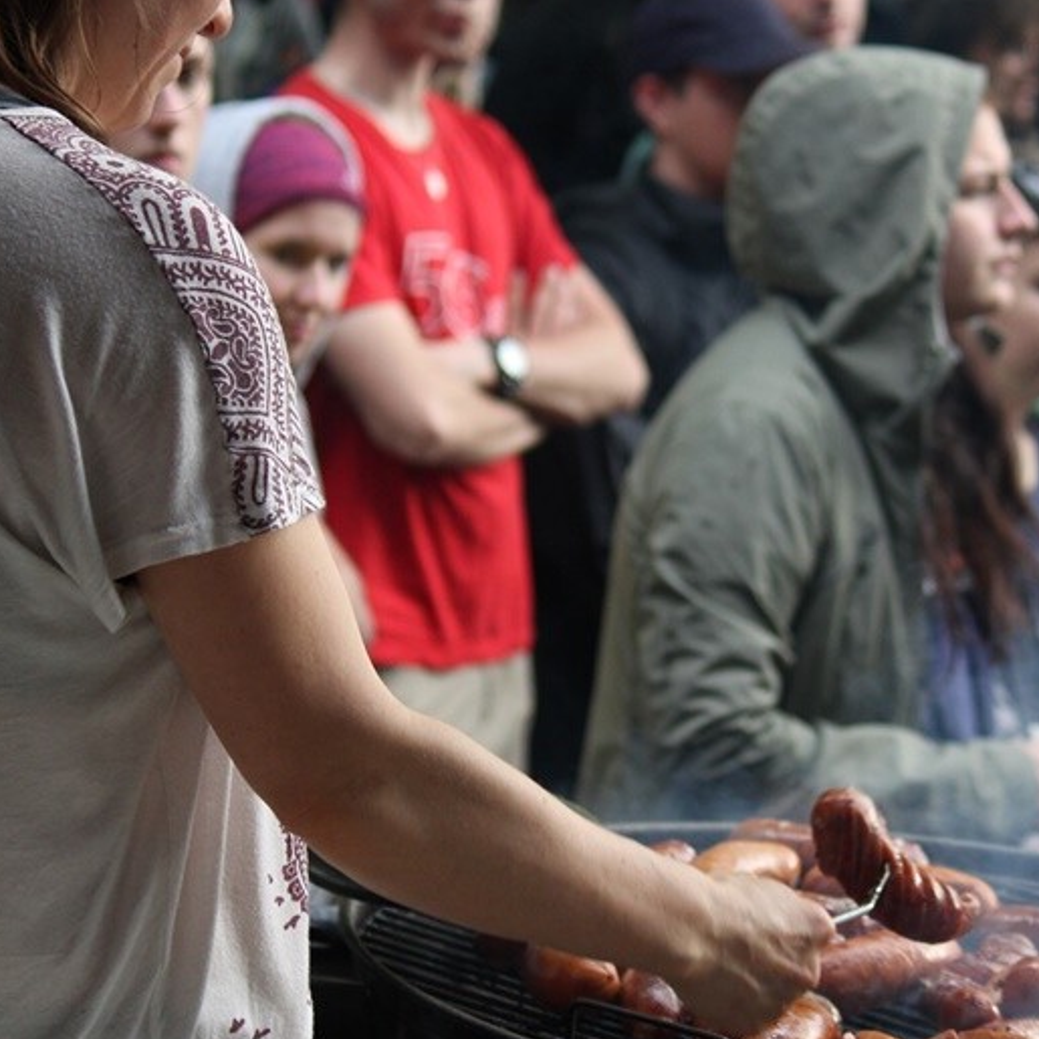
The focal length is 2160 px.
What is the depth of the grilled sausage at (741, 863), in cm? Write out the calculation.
Endpoints: (697, 856), (801, 874)
Real size ~ 14.0 cm
Size in the image = sqrt((801 - 697)**2 + (874 - 856)**2) = 106 px
Depth = focal length * real size / size in the image = 2160 * 14.0 / 106 = 285.3 cm
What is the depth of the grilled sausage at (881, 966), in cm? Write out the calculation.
Endpoints: (818, 992), (960, 946)
Real size ~ 18.5 cm
Size in the image = sqrt((960 - 818)**2 + (992 - 946)**2) = 149 px
Depth = focal length * real size / size in the image = 2160 * 18.5 / 149 = 268.2 cm
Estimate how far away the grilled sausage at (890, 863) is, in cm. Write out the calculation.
Endpoints: (815, 801), (957, 939)
Real size ~ 24.1 cm
Size in the image = sqrt((957 - 815)**2 + (939 - 801)**2) = 198 px
Depth = focal length * real size / size in the image = 2160 * 24.1 / 198 = 262.9 cm
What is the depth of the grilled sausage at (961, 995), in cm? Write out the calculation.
Endpoints: (920, 998), (1000, 998)
Real size ~ 9.9 cm
Size in the image = 1000 - 920 = 80 px
Depth = focal length * real size / size in the image = 2160 * 9.9 / 80 = 267.3 cm
